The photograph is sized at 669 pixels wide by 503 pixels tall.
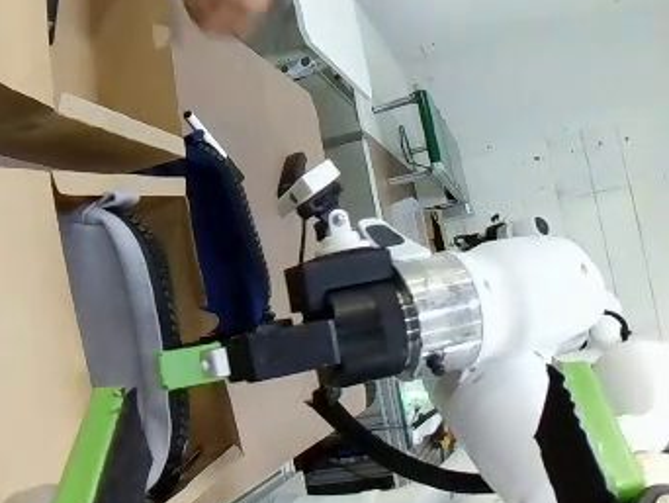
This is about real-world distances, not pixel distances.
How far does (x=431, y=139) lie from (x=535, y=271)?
1707mm

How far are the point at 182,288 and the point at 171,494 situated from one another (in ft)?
0.59

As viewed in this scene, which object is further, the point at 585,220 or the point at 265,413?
the point at 585,220

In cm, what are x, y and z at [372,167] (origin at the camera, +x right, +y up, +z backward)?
(11.4, 24.9, -209.5)

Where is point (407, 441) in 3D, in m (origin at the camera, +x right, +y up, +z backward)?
(0.223, -0.573, -2.090)

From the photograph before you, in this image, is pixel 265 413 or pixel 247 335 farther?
pixel 265 413

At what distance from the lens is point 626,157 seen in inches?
124.46

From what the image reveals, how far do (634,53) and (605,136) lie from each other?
0.45 metres

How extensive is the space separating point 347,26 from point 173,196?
134.3 centimetres

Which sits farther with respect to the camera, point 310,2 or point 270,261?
point 310,2

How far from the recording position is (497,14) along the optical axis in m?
3.21

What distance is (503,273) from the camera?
1.670 feet

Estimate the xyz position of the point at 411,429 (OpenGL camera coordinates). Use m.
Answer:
(0.237, -0.545, -2.122)

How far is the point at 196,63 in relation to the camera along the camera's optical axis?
843mm

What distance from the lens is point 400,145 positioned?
95.03 inches

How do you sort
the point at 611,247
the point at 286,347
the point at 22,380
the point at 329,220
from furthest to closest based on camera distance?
the point at 611,247 > the point at 329,220 > the point at 286,347 > the point at 22,380

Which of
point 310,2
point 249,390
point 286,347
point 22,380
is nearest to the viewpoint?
point 22,380

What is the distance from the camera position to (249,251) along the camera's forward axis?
2.328ft

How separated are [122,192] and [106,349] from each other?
0.11 m

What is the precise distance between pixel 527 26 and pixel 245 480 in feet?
10.10

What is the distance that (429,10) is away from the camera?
313.3 centimetres

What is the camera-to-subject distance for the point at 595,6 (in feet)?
10.37

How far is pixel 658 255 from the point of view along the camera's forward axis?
3.10 meters
